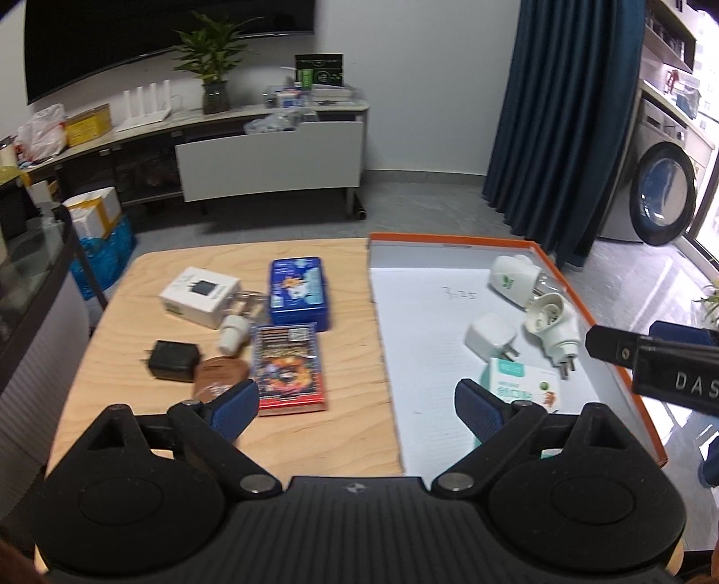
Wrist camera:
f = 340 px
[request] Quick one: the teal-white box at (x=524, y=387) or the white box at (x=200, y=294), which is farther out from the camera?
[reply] the white box
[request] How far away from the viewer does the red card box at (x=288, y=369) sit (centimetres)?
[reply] 27.0 centimetres
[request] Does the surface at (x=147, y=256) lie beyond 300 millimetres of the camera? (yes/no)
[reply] yes
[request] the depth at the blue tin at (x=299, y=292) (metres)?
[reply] 0.322 metres
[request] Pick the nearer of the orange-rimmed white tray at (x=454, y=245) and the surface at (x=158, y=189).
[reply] the orange-rimmed white tray at (x=454, y=245)
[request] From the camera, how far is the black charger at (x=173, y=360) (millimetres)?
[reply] 264 millimetres
